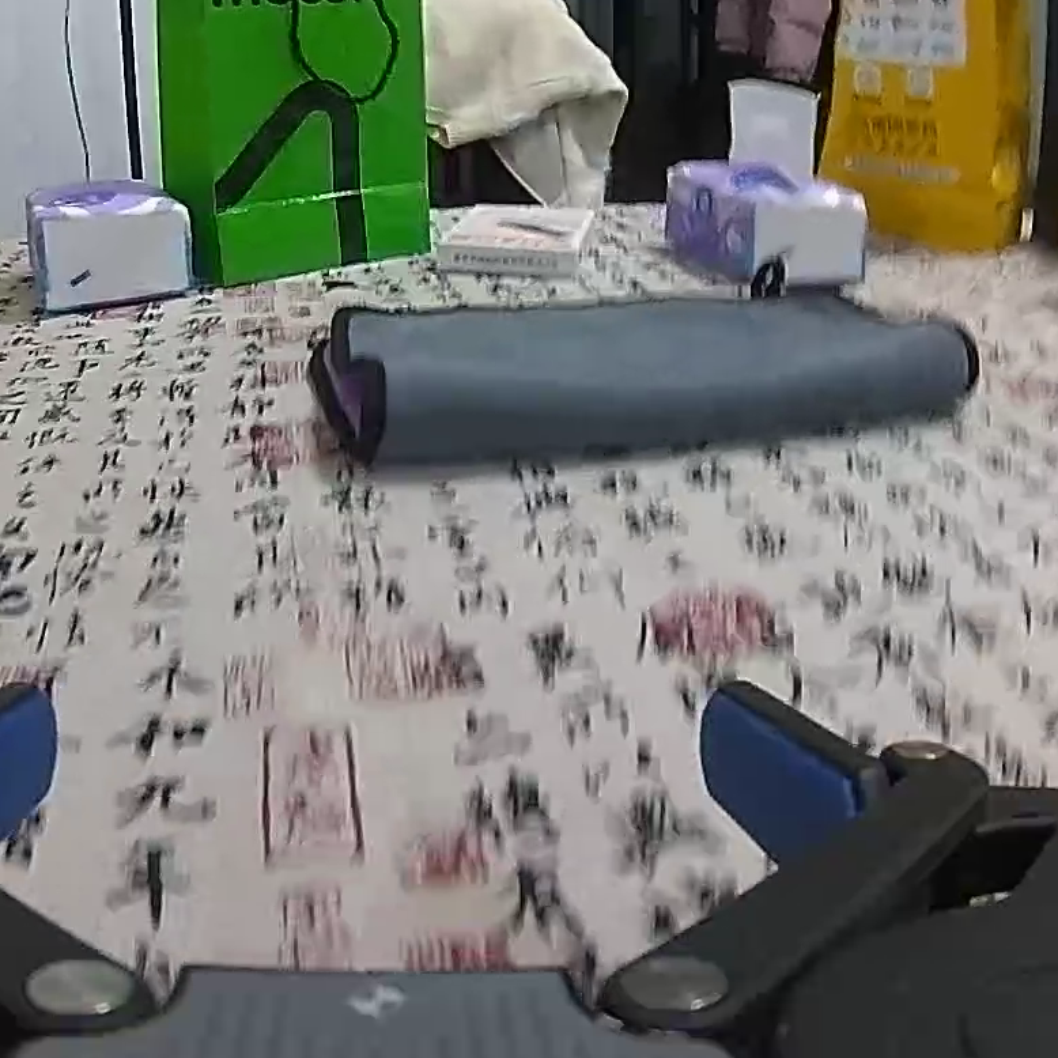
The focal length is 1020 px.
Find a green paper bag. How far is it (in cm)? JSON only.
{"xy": [293, 80], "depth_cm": 63.9}
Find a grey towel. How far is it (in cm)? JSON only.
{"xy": [646, 380], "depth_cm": 39.7}
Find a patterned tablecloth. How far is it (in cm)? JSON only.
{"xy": [388, 624], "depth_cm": 29.1}
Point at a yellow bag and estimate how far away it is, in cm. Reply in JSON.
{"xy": [932, 67], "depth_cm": 70.9}
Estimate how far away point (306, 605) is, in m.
0.300
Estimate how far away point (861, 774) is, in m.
0.096
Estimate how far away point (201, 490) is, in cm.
37.4
